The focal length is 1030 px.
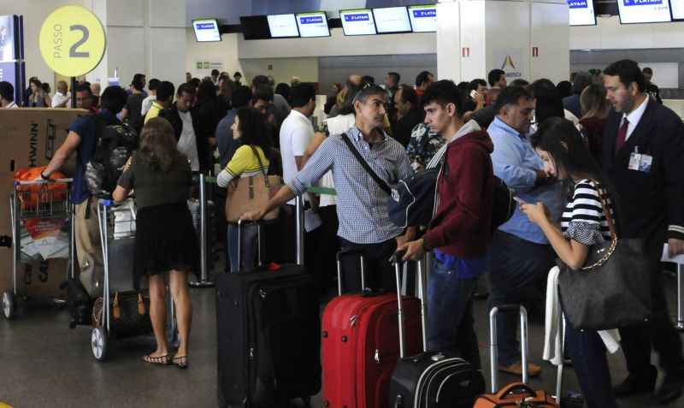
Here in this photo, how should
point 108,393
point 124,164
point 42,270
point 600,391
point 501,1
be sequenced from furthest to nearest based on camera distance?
point 501,1 > point 42,270 > point 124,164 > point 108,393 > point 600,391

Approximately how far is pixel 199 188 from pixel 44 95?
1110cm

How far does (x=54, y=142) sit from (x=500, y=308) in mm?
4969

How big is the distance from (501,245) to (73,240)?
3.17 metres

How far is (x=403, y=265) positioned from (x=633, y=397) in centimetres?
143

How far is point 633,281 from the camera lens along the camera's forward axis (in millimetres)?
3963

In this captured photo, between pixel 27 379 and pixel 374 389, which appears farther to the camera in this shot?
pixel 27 379

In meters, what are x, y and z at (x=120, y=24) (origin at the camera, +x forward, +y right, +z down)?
(16.95, -3.62, -2.94)

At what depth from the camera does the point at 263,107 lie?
353 inches

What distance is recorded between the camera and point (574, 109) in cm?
853

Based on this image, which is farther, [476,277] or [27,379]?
[27,379]

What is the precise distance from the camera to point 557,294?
4152 millimetres

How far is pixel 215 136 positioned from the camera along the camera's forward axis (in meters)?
9.48

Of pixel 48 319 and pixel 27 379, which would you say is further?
pixel 48 319

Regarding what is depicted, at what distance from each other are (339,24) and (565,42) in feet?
28.3

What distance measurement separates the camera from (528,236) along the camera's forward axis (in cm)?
527

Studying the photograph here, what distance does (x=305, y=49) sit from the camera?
23.2 m

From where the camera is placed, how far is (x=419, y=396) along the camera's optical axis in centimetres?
396

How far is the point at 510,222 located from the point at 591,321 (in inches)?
53.8

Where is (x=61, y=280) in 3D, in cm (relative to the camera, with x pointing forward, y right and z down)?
(790, -214, 59)

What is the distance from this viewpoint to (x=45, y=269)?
7.84m

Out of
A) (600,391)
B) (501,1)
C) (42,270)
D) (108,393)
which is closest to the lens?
(600,391)

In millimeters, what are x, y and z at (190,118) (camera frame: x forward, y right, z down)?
(9125, -1339, -754)
